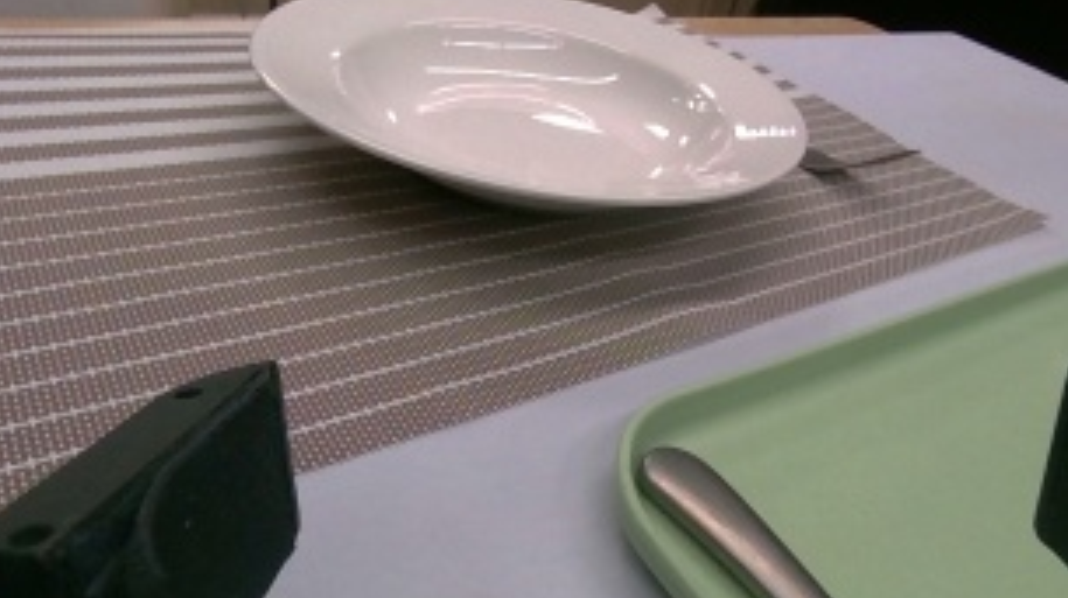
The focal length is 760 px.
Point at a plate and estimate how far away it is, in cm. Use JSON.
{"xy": [526, 92], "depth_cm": 34.4}
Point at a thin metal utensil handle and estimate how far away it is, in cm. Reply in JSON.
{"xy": [684, 487], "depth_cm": 17.5}
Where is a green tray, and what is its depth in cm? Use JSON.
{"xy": [877, 438], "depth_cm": 21.3}
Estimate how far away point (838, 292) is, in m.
0.278
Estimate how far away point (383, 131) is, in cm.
27.7
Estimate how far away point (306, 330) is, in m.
0.206
